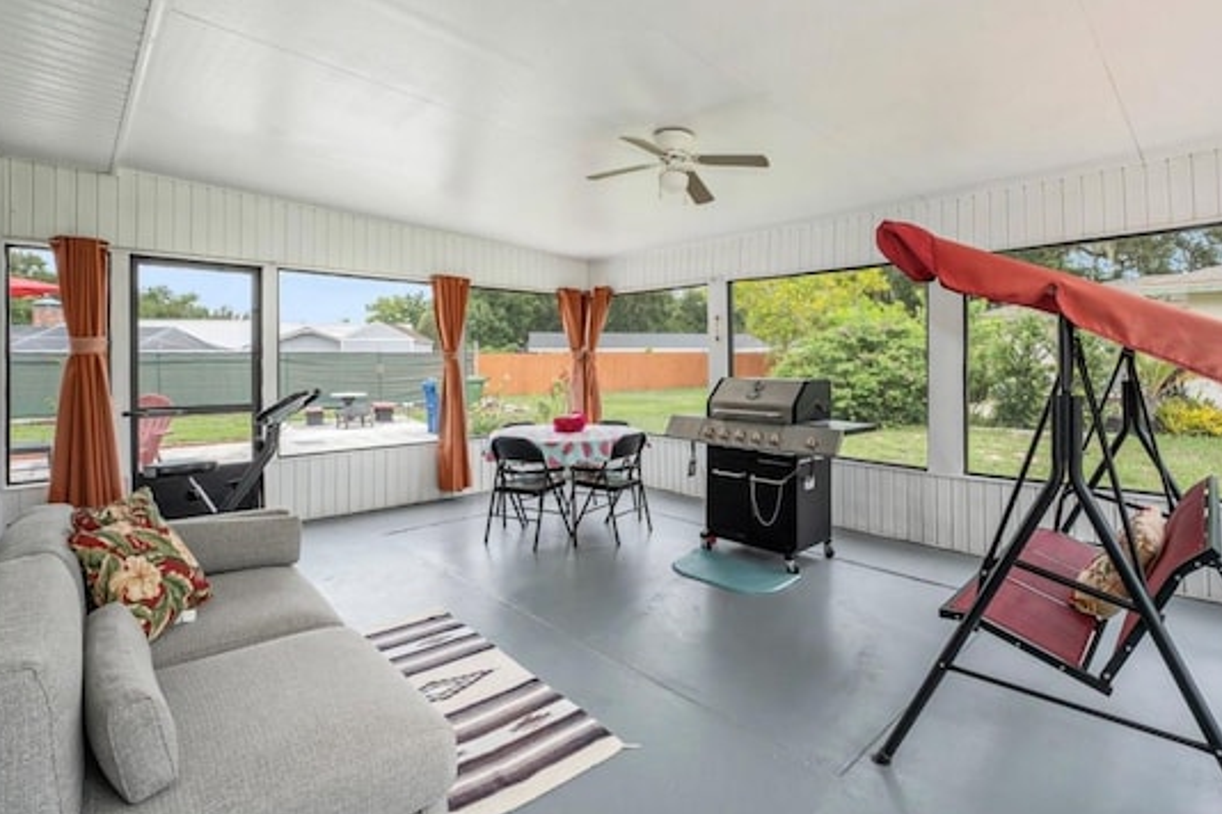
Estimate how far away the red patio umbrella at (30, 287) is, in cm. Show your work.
Edges: (8, 286), (58, 290)
Real span ≈ 32.3 cm
Span in pixels = √((58 − 8)² + (290 − 286)²) = 50 px
Focal length ≈ 630 px
Depth = focal length × real span / span in pixels = 630 × 32.3 / 50 = 407.0 cm
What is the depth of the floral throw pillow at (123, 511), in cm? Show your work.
Edges: (71, 521), (164, 519)
Real span ≈ 34.8 cm
Span in pixels = √((164 − 71)² + (521 − 519)²) = 93 px
Depth = focal length × real span / span in pixels = 630 × 34.8 / 93 = 235.7 cm
